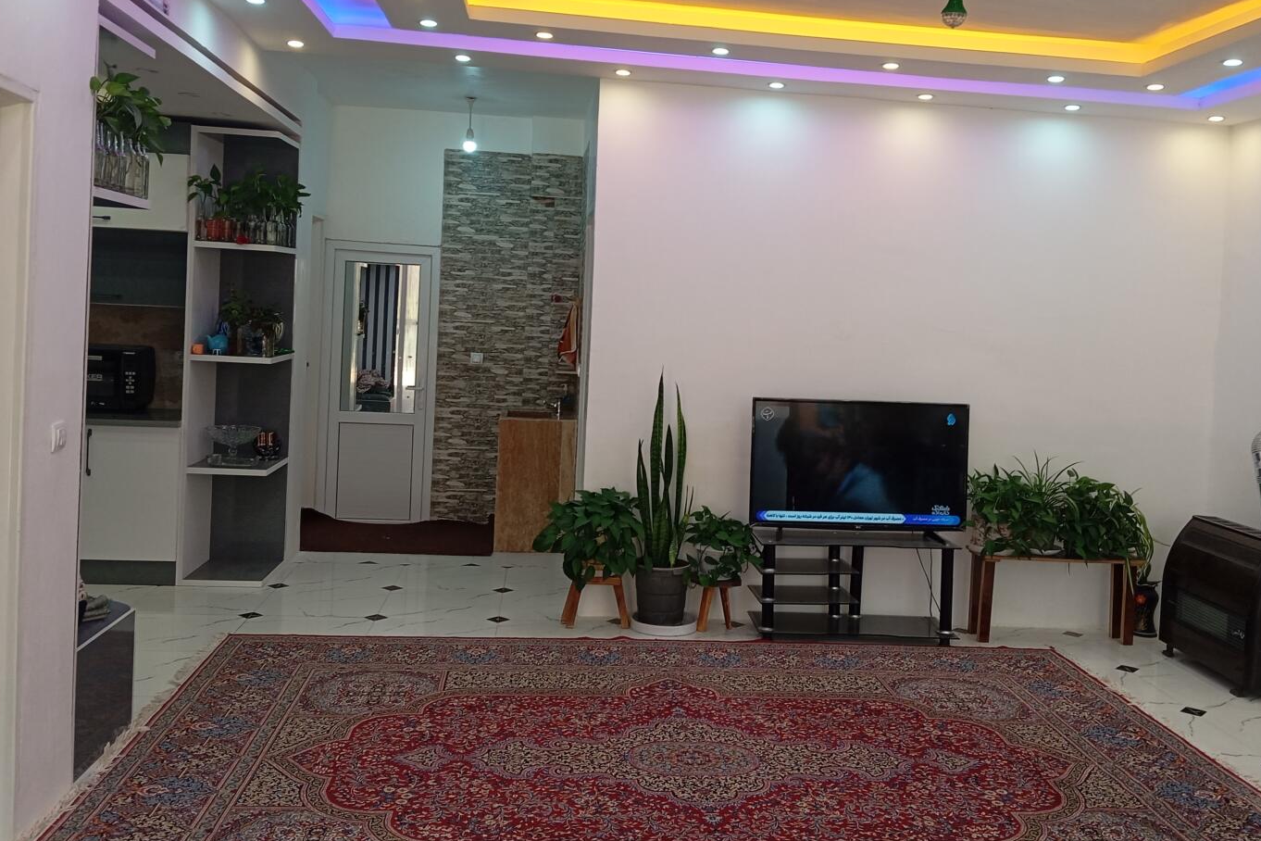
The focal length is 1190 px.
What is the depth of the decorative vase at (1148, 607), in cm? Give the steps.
Edge pixels: (1146, 582), (1146, 638)
Physical span: about 30.2 cm
Apparent span = 638 - 582 = 56 px
Depth = focal length * physical span / apparent span = 1190 * 30.2 / 56 = 641.8 cm
